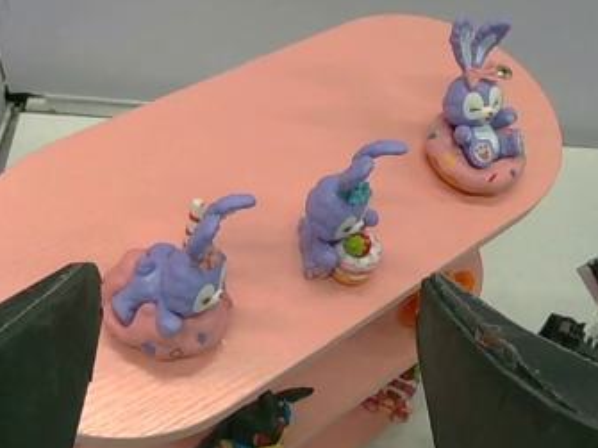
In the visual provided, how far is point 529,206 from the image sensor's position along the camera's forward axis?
427 millimetres

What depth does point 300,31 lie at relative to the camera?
83.6cm

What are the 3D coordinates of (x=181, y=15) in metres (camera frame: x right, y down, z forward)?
(-0.138, -0.245, 0.814)

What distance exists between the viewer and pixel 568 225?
0.892 meters

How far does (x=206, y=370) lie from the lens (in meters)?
0.336

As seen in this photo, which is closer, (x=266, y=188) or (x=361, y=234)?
(x=361, y=234)

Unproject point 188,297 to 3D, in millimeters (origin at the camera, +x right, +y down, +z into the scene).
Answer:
(-47, 31, 301)

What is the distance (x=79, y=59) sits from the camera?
2.847 ft

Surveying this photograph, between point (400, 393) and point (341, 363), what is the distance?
189mm

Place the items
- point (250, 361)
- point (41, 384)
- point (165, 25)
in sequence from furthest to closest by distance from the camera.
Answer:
point (165, 25), point (250, 361), point (41, 384)

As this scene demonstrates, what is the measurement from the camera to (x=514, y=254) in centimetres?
85.3

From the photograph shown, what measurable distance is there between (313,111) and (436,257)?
0.390 ft

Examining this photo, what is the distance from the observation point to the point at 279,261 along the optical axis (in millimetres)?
375

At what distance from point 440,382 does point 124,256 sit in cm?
25.8

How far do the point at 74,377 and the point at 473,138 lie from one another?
1.059 feet

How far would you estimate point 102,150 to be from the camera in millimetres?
391

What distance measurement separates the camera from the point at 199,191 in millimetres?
388

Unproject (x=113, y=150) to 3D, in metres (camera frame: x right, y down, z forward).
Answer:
(-0.105, -0.041, 0.392)

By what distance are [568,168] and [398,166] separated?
61.0cm

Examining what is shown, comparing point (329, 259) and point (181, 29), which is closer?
point (329, 259)

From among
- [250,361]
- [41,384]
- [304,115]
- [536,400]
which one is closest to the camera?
[536,400]

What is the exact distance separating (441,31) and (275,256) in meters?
0.228

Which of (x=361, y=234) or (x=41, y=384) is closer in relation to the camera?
(x=41, y=384)
